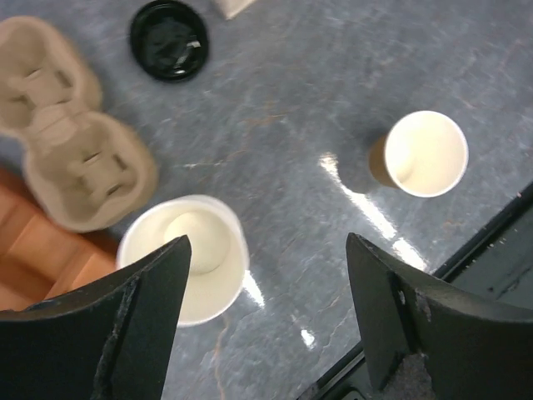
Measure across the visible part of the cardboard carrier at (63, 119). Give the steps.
True span: about 9.4 cm
Endpoints: (23, 149), (101, 92)
Span in the image = sqrt((101 - 23)^2 + (149 - 92)^2) = 97 px
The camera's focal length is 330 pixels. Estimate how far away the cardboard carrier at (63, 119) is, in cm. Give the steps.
Depth = focal length * true span / span in the image = 330 * 9.4 / 97 = 32.0 cm
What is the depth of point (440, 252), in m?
0.43
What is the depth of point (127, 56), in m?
0.40
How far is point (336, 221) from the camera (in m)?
0.42
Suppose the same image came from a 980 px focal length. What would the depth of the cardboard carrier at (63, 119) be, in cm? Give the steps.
Depth = focal length * true span / span in the image = 980 * 9.4 / 97 = 95.0 cm
